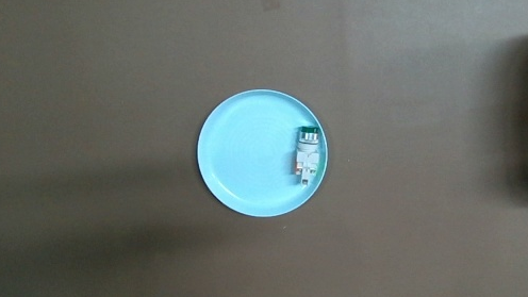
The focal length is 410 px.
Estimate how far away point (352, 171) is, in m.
0.61
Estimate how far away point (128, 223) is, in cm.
61.5
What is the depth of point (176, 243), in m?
0.62
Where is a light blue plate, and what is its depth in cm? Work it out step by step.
Pixel: (248, 135)
Endpoints: (198, 153), (327, 153)
Size in pixels = 327 - 198 = 129 px
Actual size ≈ 18.4 cm
Depth = focal length · actual size / size in pixels = 410 · 18.4 / 129 = 58.5 cm
